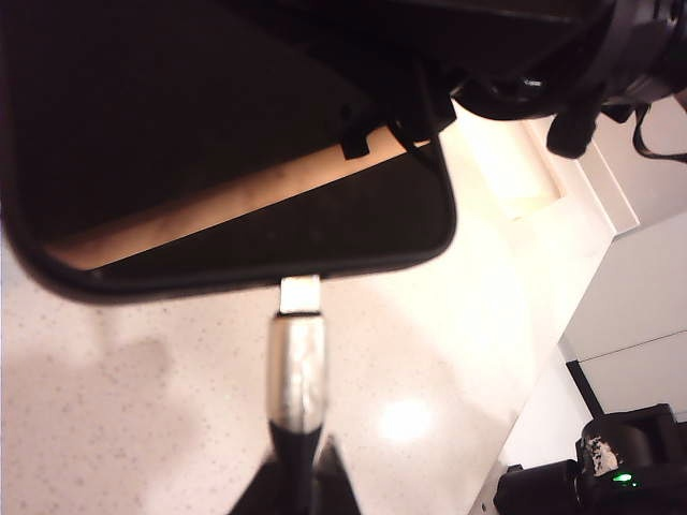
(1) Which of the spot at pixel (616, 277) and the phone at (215, 129) is at the greater distance from the camera?
Solution: It would be the spot at pixel (616, 277).
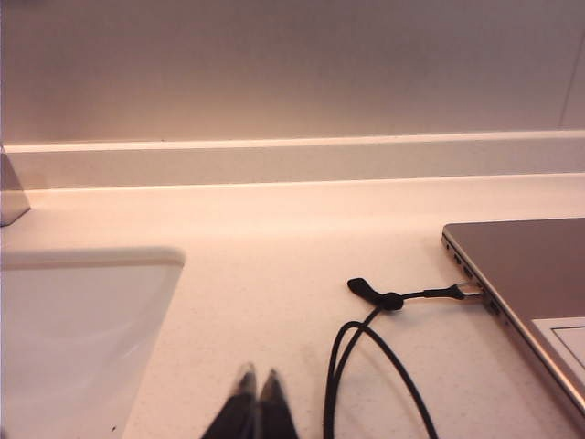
(2) Which of the spot at pixel (332, 74) and the black plug at (464, 293) is at the greater distance from the camera?
Solution: It would be the spot at pixel (332, 74).
